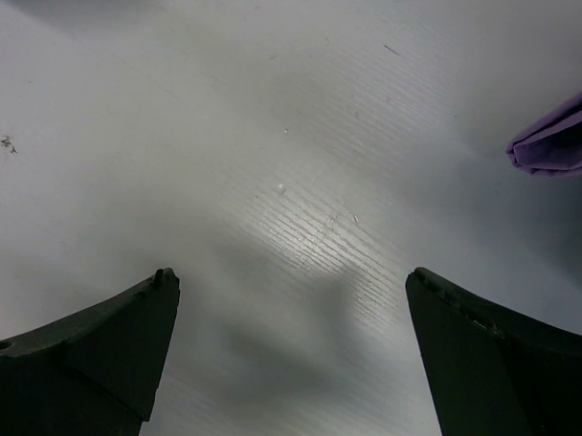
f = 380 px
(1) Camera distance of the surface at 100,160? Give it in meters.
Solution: ~0.19 m.
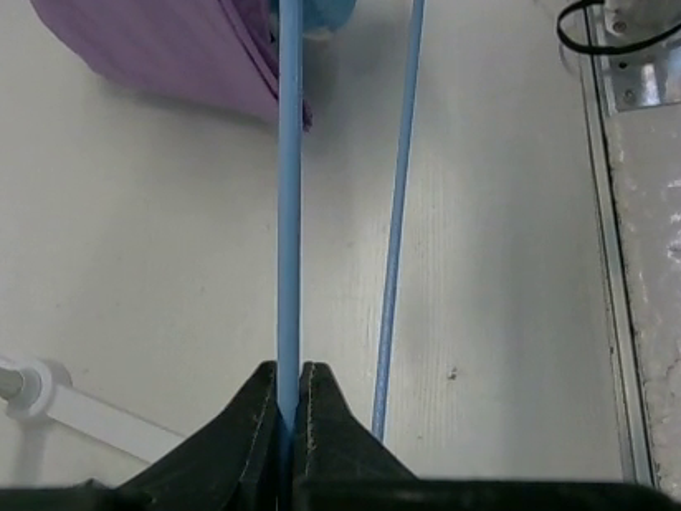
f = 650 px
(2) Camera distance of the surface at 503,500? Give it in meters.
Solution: ~0.03 m.
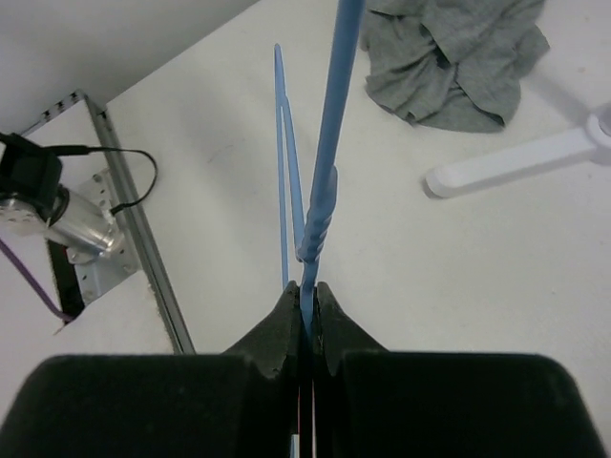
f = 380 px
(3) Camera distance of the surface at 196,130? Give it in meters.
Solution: ~0.56 m.
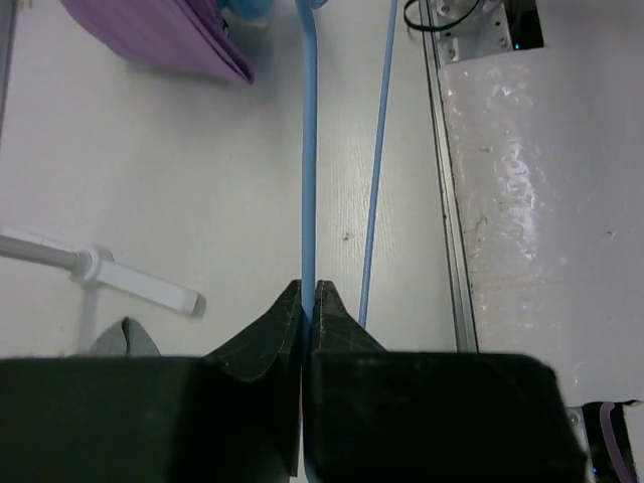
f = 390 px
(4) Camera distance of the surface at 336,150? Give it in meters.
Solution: ~0.51 m.
